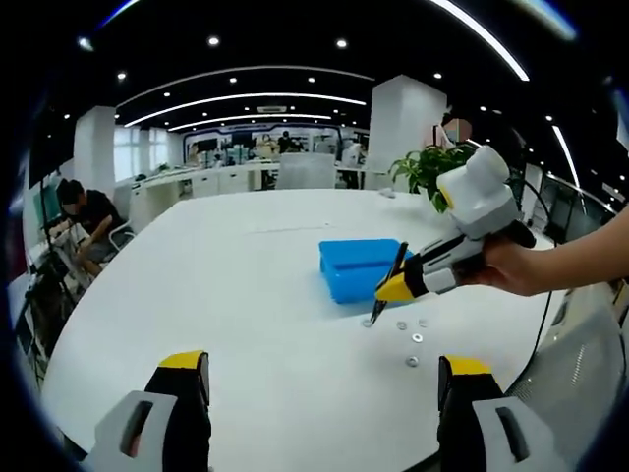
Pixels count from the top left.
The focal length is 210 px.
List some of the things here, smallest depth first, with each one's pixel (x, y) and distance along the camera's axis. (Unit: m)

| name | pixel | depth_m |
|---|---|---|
| white desk | [298, 382] | 0.198 |
| blue plastic box | [352, 269] | 0.402 |
| green potted plant | [422, 169] | 0.658 |
| gray office chair | [298, 170] | 1.469 |
| white desk | [150, 197] | 1.984 |
| white pillar | [405, 110] | 2.134 |
| white desk | [380, 179] | 2.892 |
| white pillar | [174, 141] | 4.053 |

